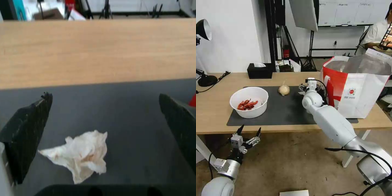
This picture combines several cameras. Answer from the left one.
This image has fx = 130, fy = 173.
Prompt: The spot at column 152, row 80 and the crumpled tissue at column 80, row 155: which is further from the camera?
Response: spot at column 152, row 80

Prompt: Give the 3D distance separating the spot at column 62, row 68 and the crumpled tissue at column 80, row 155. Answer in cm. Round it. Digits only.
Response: 17

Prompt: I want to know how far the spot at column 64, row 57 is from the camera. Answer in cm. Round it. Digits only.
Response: 31

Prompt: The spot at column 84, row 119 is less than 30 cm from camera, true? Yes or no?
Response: Yes.

